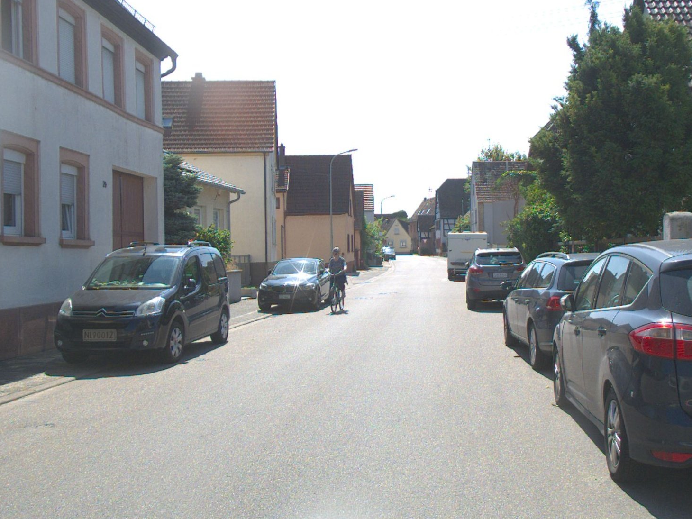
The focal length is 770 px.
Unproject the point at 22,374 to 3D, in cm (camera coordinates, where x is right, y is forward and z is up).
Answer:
(-456, 1089, -155)

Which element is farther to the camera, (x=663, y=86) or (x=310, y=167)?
(x=310, y=167)

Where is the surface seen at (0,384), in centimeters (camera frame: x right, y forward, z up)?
(-454, 1017, -156)

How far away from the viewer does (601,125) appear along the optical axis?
17716mm

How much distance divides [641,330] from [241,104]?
38331 mm

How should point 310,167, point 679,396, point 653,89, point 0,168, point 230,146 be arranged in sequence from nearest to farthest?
point 679,396 < point 0,168 < point 653,89 < point 230,146 < point 310,167

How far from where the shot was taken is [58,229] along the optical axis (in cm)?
1385

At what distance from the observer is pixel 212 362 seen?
11.8m

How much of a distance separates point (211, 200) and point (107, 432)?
24.8m

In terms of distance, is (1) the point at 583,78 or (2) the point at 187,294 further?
(1) the point at 583,78

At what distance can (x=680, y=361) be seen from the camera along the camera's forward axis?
461 centimetres

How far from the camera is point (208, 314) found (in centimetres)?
1322

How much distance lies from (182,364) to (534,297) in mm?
5372

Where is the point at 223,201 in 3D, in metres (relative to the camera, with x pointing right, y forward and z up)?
(-5.28, 32.99, 2.36)

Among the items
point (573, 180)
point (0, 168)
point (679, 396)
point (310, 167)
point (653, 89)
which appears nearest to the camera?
point (679, 396)

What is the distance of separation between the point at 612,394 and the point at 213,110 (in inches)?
1489

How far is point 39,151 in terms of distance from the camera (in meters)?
13.3

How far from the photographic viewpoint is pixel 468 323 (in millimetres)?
17206

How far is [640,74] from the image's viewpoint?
57.0 ft

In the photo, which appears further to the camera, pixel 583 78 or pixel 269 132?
pixel 269 132

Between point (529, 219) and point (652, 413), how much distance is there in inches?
902

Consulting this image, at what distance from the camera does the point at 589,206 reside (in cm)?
1787

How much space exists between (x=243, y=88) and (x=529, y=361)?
34.3m
